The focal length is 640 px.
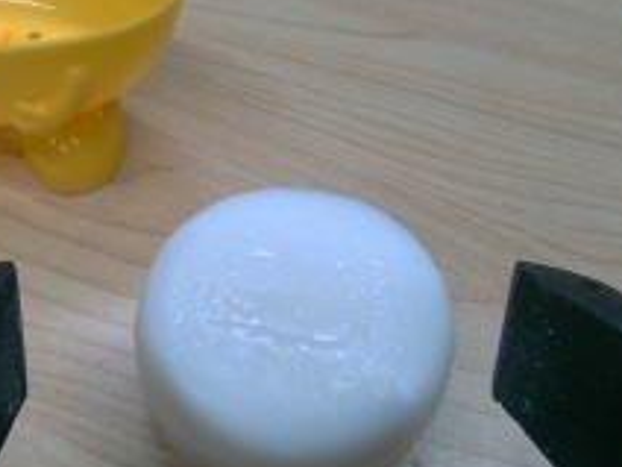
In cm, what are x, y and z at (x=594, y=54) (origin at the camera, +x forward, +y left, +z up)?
(24.3, -9.6, 6.1)

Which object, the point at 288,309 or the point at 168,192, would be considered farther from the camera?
the point at 168,192

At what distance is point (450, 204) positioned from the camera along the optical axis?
0.195 meters

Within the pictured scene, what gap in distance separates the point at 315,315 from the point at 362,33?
0.474 feet

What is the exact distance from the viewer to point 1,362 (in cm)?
8.0

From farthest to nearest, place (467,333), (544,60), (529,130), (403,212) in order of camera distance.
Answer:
(544,60) → (529,130) → (403,212) → (467,333)

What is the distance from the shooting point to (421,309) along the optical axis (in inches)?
5.09

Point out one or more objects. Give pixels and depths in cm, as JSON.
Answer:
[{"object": "white round puck", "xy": [297, 339], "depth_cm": 12.2}, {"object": "wooden table", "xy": [614, 86], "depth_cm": 23.3}]

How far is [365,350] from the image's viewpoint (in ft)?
0.401

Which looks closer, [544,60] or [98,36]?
[98,36]

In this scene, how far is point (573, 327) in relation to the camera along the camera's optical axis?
8.7 cm

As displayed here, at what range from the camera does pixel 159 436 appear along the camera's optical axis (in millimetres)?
143

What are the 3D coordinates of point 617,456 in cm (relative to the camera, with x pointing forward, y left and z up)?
(7.9, -3.5, -2.6)

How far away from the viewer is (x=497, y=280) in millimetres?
180

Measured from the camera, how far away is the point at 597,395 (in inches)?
3.26

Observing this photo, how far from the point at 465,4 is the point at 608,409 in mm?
205

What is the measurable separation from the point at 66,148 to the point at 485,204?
0.122 m

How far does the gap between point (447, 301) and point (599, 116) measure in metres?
0.121
